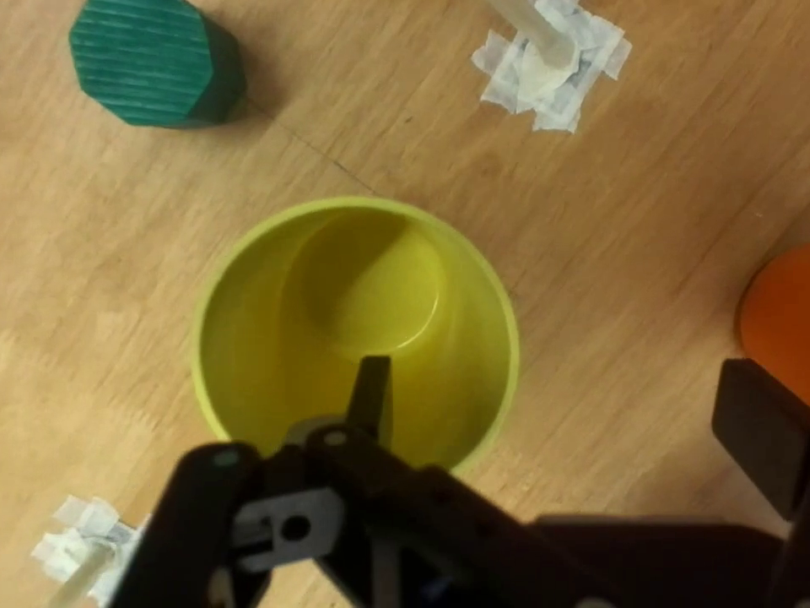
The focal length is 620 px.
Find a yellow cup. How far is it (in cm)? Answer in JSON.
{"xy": [353, 279], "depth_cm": 22.2}
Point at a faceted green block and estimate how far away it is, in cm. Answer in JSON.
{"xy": [158, 60], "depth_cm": 17.0}
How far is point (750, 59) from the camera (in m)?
0.216
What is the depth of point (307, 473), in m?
0.113
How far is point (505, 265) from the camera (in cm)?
23.0
